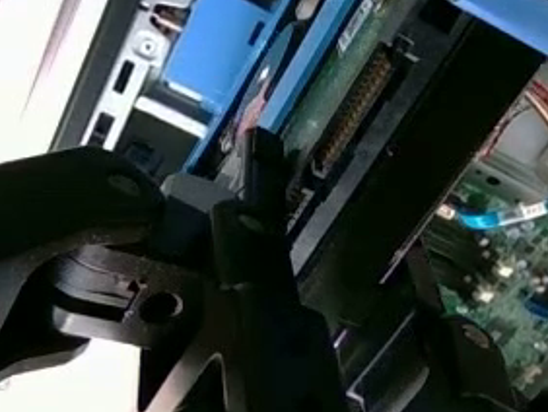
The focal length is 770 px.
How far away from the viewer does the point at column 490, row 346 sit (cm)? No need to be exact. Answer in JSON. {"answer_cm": 13}
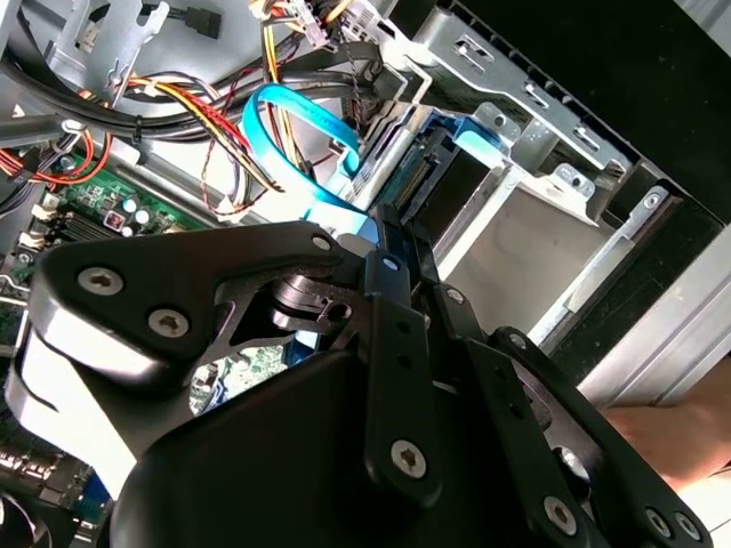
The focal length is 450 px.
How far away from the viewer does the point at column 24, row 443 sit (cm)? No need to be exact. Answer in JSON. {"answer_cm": 34}
